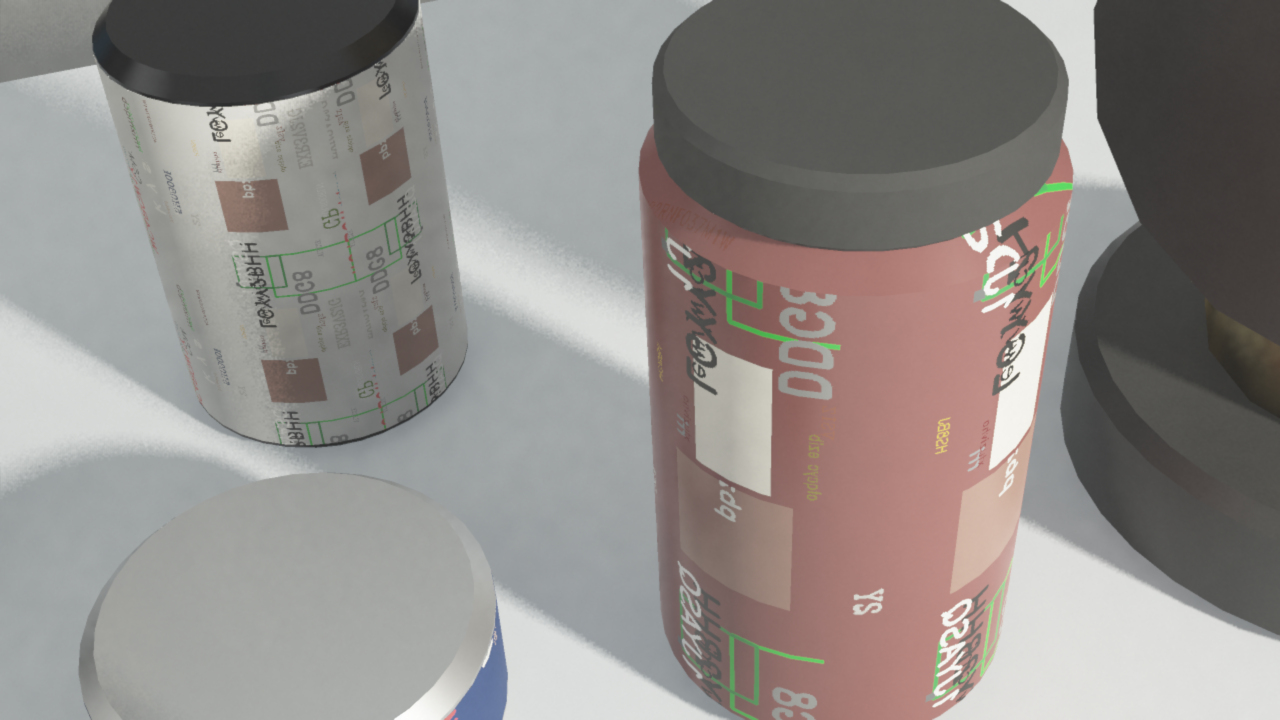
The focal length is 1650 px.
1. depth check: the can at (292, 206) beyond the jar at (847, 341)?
Yes.
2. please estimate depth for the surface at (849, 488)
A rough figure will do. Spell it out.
Two hundred ninety-one millimetres.
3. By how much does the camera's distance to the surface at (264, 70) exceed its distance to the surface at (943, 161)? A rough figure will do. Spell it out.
Ninety-six millimetres.
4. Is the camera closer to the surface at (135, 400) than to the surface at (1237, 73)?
No.
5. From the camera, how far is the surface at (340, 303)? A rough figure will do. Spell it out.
Three hundred eighty-eight millimetres.
